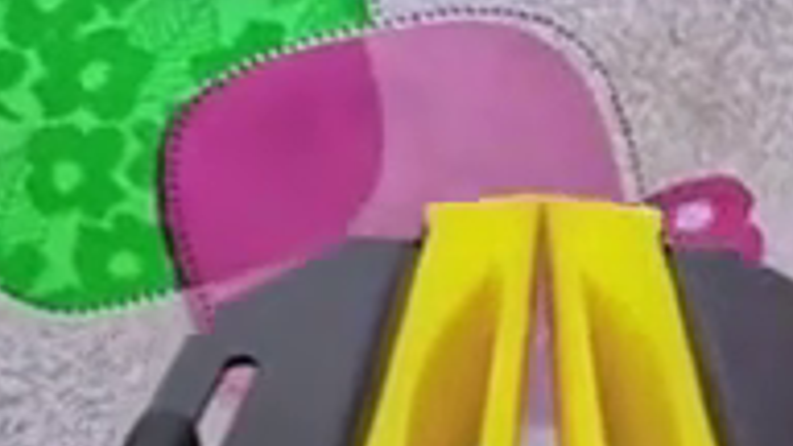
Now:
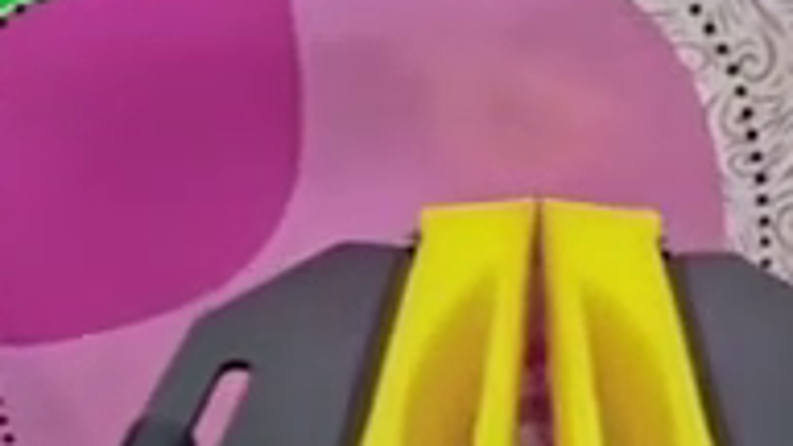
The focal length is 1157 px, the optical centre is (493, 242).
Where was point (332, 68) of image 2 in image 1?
[398, 102]
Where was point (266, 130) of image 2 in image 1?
[363, 140]
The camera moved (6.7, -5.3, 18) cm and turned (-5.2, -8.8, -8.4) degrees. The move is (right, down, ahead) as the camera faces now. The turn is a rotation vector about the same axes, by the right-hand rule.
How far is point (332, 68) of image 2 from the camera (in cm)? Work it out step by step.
Same point in image 1: (398, 102)
Lens distortion: small
Corrected for the turn = (398, 102) rotated by (5.2, 8.8, 8.4) degrees = (605, -5)
Parallax in x = 605 - 332 = 273 px
Pixels from centre = 605 - 493 = 112 px
Depth = (focal length * move right - pixels from centre * move ahead) / parallax = (1157 * 6.7 - 112 * 18) / 273 = (7751.9 - 2016) / 273 = 5735.9 / 273 = 21.0 cm
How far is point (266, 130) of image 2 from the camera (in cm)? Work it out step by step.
Same point in image 1: (363, 140)
Lens distortion: small
Corrected for the turn = (363, 140) rotated by (5.2, 8.8, 8.4) degrees = (564, 29)
Parallax in x = 564 - 266 = 298 px
Pixels from centre = 564 - 493 = 71 px
Depth = (focal length * move right - pixels from centre * move ahead) / parallax = (1157 * 6.7 - 71 * 18) / 298 = (7751.9 - 1278) / 298 = 6473.9 / 298 = 21.7 cm
